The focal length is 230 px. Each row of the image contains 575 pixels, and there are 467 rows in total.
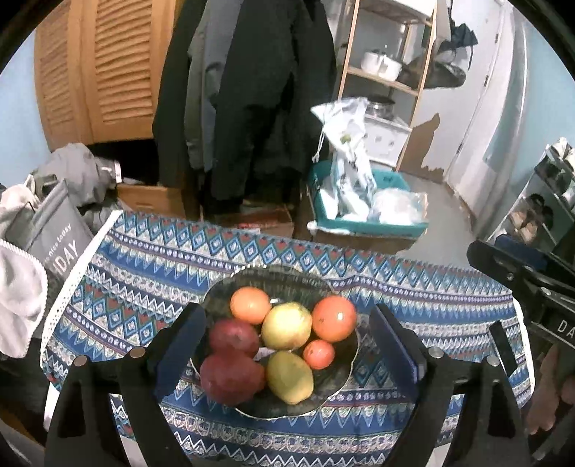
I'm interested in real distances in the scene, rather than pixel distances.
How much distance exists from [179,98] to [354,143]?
50.4 centimetres

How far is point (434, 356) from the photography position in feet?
0.208

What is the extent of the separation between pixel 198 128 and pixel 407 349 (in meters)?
0.599

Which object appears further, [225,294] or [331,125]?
[331,125]

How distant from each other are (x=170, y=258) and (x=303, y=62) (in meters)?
0.552

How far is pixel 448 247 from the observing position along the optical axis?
1115mm

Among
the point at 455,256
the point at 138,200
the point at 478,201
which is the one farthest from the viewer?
the point at 478,201

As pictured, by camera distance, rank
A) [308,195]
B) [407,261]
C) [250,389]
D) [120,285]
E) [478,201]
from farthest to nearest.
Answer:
[478,201] > [308,195] > [407,261] > [120,285] > [250,389]

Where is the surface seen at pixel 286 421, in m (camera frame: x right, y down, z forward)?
(0.000, 0.261, 0.237)

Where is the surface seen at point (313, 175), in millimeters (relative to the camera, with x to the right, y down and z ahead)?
(77, -172, 660)

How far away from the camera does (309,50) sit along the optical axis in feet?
1.455

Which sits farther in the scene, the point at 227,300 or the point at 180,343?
the point at 227,300

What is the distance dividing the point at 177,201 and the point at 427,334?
2.880 ft

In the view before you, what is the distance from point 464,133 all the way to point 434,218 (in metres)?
0.881

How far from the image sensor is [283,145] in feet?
2.047

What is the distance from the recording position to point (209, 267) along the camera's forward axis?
0.406m

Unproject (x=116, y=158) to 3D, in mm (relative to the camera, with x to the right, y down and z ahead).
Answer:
(-740, -333, 746)

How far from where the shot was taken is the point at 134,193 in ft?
2.494

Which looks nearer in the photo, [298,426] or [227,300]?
[298,426]

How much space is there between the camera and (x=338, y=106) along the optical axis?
0.486 m

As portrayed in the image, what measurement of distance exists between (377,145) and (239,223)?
0.581 meters

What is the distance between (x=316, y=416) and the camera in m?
0.246

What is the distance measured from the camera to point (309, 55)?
451mm
